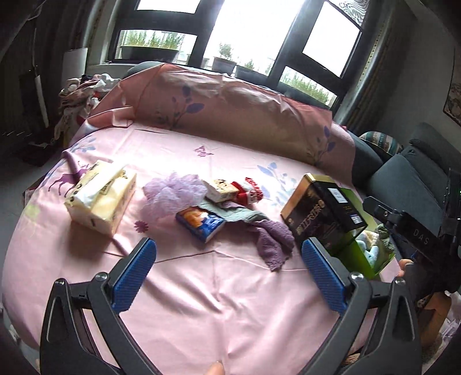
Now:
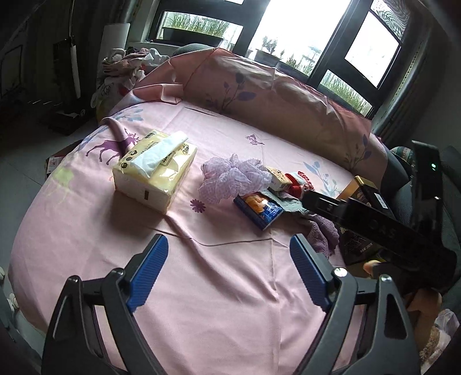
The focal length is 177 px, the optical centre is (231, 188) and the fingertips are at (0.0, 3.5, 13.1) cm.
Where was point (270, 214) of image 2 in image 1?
[208, 227]
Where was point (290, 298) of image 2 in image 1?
[237, 308]
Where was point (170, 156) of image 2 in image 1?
[109, 184]
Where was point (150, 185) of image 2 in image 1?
[92, 214]
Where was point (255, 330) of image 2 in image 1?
[200, 340]
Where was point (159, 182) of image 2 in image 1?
[100, 210]
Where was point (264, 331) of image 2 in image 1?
[210, 341]
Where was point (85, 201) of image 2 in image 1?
[49, 233]
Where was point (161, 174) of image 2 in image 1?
[101, 203]
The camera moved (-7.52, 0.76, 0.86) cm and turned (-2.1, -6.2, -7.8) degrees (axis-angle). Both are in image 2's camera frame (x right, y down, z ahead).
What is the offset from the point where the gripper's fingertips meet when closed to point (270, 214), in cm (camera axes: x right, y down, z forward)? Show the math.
Match in image 1: (208, 227)
Lens distortion: small
With the camera's turn undone = (208, 227) rotated by (2.1, 6.2, 7.8) degrees = (223, 218)
Shift in x = 223 - 270 = -47 px
Pixels from centre = 223 - 231 = -8 px
Depth = (focal length × move right - pixels from centre × move ahead) / shift = (177 × (-7.52) - (-8) × 0.86) / (-47) = (-1331.04 - (-6.88)) / (-47) = -1324.16 / (-47) = 28.2 cm
Right of the camera ≈ 6.4 cm
Down from the camera ≈ 4.1 cm
From the fingertips = (right, down, depth) - fingertips = (6.4, 4.1, 28.2) - (0.0, 3.5, 13.1) = (6.4, 0.6, 15.1) cm
Between the fingers? no
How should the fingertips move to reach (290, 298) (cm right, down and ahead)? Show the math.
Match in image 1: (237, 308)
Lens distortion: too large to triangulate
Depth by eye ≈ 20.6 cm
Right of the camera ≈ 8.4 cm
Down from the camera ≈ 15.5 cm
From the fingertips = (right, down, depth) - fingertips = (8.4, 15.5, 20.6) - (0.0, 3.5, 13.1) = (8.4, 12.0, 7.5) cm
Between the fingers? no
